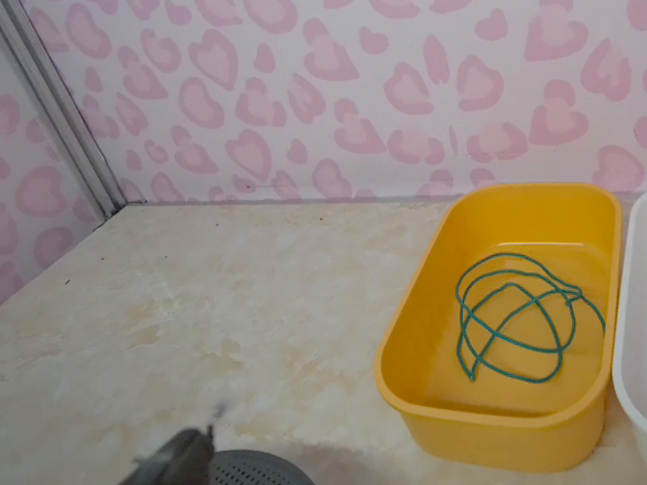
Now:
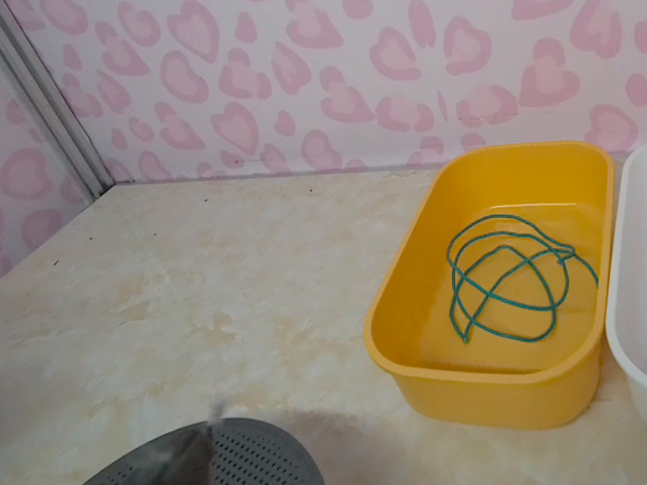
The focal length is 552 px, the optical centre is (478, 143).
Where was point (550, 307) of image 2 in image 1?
[557, 349]
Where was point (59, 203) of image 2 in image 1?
[72, 221]
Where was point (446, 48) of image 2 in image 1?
[459, 85]
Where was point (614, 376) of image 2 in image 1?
[619, 421]
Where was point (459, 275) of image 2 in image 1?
[466, 312]
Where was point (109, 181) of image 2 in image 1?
[122, 201]
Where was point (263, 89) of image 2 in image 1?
[278, 117]
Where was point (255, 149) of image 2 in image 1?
[267, 175]
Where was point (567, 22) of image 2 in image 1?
[578, 65]
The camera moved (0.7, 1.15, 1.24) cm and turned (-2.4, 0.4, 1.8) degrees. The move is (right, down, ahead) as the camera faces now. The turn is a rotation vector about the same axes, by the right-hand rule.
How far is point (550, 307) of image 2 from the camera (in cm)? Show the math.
Same point in image 1: (557, 349)
Lens distortion: small, but non-square pixels can throw off triangulation
Estimated depth ≈ 42.9 cm
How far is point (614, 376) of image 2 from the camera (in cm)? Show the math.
Same point in image 1: (619, 421)
Lens distortion: small, but non-square pixels can throw off triangulation
Estimated depth ≈ 37.8 cm
